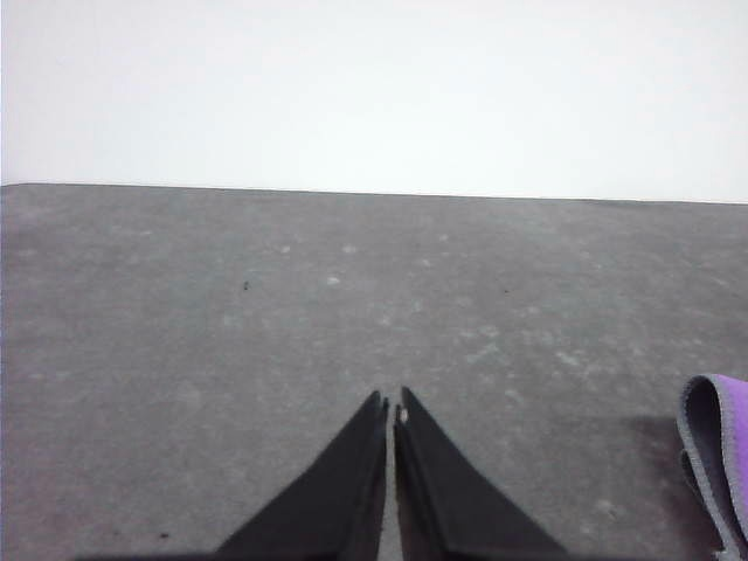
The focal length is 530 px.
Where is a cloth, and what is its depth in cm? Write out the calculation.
Position in the image: (715, 457)
Endpoints: (712, 374), (712, 523)
Apparent size = 523 - 374 = 149 px
Real size ≈ 7.7 cm
Depth = focal length × real size / apparent size = 530 × 7.7 / 149 = 27.4 cm
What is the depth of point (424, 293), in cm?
47.8
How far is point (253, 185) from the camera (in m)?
0.72
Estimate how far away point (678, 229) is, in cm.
67.6
